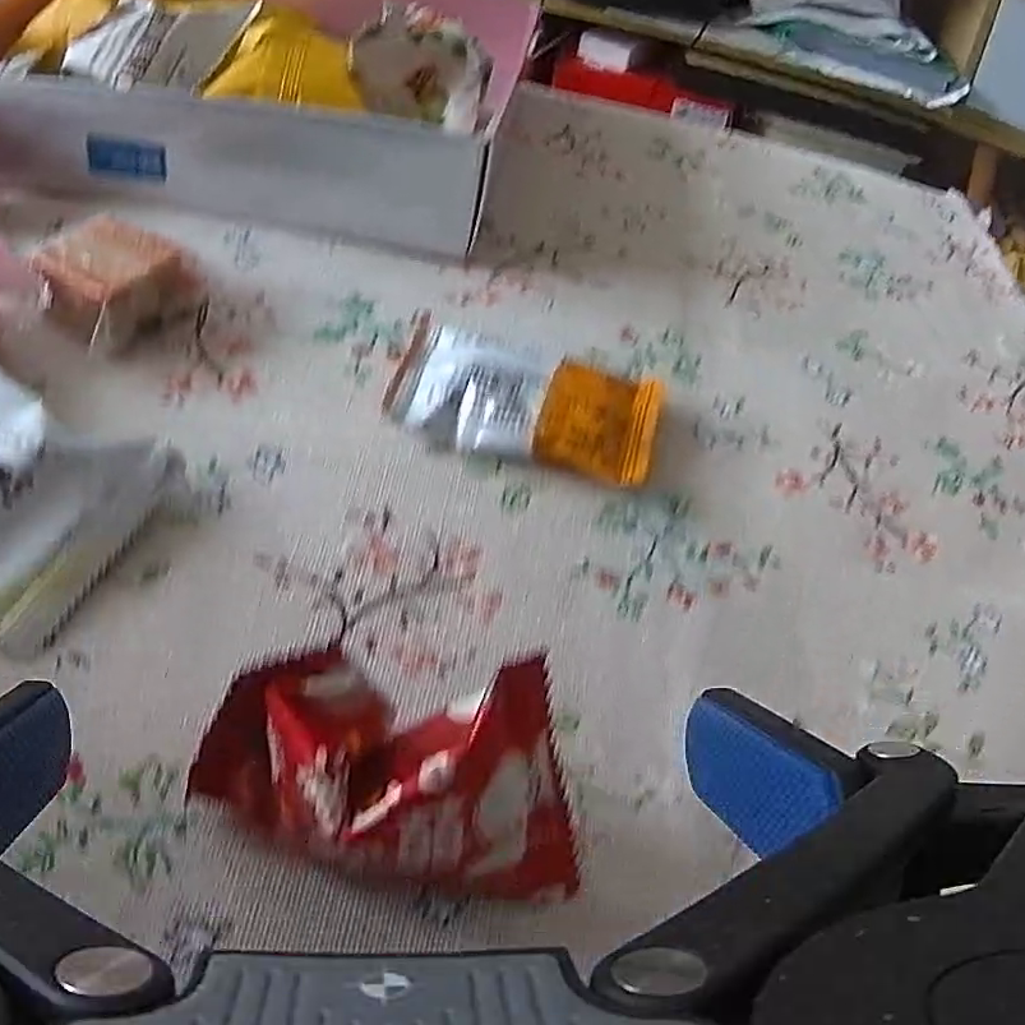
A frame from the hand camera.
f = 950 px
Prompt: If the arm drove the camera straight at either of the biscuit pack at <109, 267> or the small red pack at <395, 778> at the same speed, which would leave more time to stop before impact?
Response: the biscuit pack

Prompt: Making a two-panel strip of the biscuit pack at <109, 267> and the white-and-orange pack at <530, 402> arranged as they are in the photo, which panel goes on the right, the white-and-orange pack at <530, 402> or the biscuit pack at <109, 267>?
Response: the white-and-orange pack

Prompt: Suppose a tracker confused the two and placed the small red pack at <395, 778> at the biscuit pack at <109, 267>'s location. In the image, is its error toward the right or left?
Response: left

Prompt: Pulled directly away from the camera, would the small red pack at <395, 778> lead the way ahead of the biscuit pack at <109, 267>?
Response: no

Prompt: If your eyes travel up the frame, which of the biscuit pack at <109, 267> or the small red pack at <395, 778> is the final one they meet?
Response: the biscuit pack

